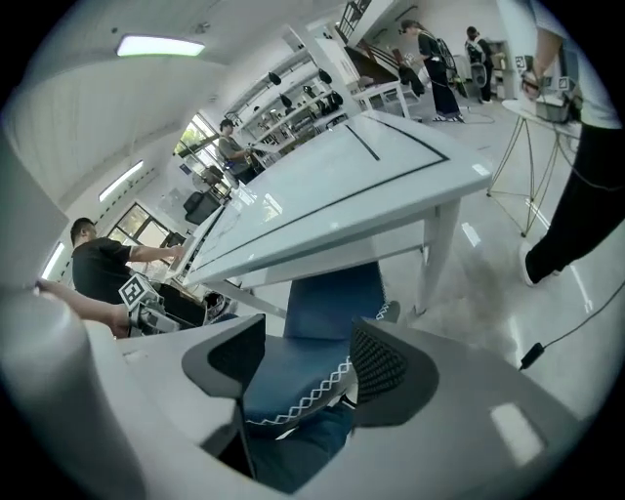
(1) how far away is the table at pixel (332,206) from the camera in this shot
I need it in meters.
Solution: ~0.193 m
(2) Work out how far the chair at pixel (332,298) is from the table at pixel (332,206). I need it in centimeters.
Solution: ~39.4 cm
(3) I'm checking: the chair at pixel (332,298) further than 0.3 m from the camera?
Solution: yes
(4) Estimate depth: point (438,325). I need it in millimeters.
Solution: ~531 mm
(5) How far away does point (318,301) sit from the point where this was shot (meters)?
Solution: ~0.529 m
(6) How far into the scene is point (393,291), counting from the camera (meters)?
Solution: ~0.762 m
